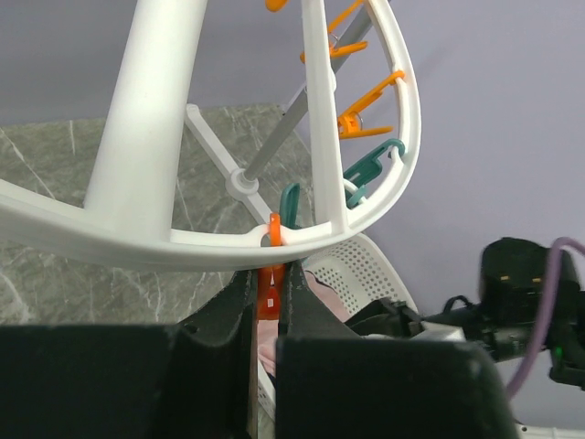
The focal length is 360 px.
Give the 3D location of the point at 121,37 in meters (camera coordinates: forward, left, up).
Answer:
(0.486, 0.234, 0.254)

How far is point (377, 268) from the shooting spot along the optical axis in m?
0.698

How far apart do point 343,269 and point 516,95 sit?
0.439m

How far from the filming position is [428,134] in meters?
0.730

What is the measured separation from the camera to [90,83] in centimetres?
52.0

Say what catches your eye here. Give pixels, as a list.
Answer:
- orange clip (270, 295)

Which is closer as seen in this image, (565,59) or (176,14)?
(176,14)

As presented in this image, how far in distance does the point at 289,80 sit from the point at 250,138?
0.607ft

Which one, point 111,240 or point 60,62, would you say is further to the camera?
point 60,62

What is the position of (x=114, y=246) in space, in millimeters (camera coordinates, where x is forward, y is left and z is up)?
(98, 49, -7)

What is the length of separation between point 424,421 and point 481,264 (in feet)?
1.057

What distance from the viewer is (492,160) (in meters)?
0.667

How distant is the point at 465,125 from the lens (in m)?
0.680

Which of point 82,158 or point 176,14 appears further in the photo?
point 82,158

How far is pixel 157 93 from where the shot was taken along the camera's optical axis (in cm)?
13.3

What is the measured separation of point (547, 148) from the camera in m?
0.608

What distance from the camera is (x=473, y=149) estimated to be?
683 mm
